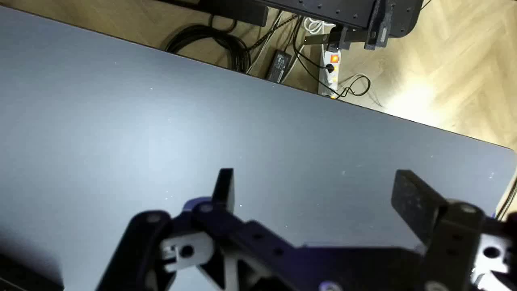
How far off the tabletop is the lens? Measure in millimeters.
430 millimeters

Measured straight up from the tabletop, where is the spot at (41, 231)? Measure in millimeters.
0 millimeters

